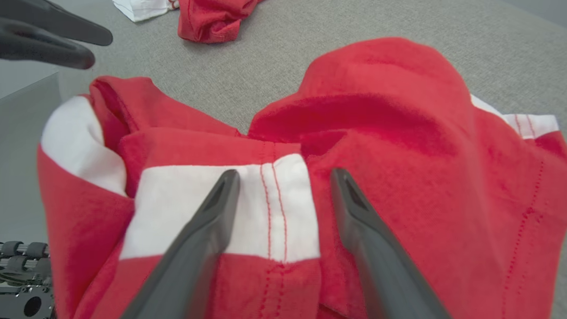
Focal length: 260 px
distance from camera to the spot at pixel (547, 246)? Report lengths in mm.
108 millimeters.
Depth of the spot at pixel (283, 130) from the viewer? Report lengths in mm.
137 millimeters.
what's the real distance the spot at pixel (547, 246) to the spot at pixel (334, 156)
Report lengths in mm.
100 millimeters.
